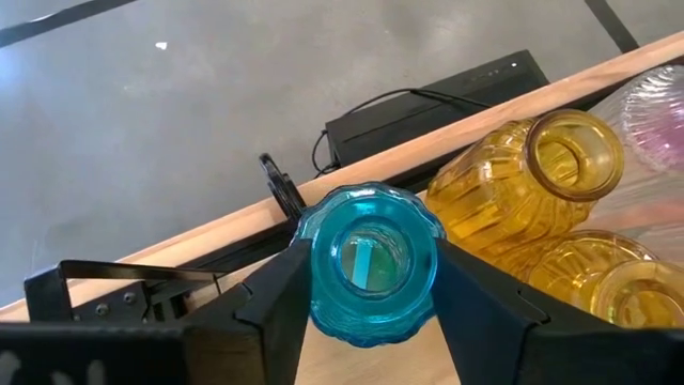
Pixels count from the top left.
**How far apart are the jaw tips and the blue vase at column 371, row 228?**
about 12 millimeters

